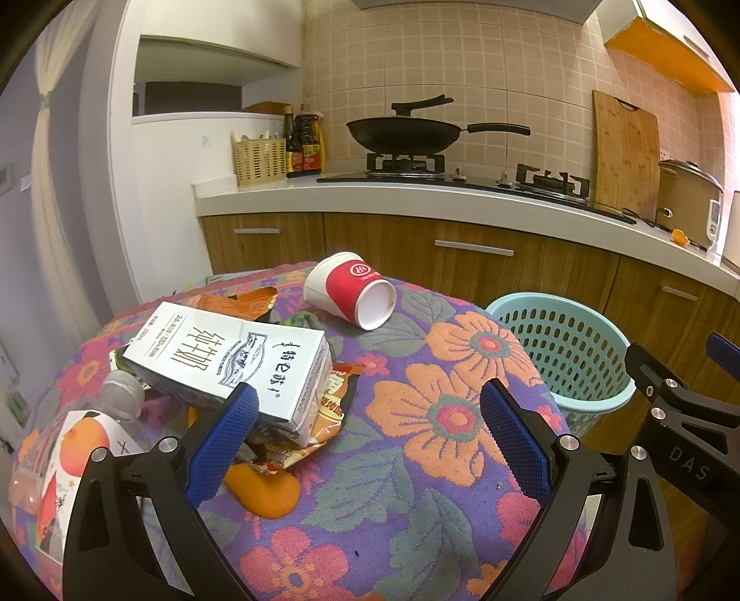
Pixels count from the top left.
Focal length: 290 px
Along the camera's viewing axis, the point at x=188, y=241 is 25 in out.
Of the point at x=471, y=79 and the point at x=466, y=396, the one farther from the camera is the point at x=471, y=79.
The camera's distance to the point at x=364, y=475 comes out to 6 in.
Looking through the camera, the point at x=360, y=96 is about 35 in away.
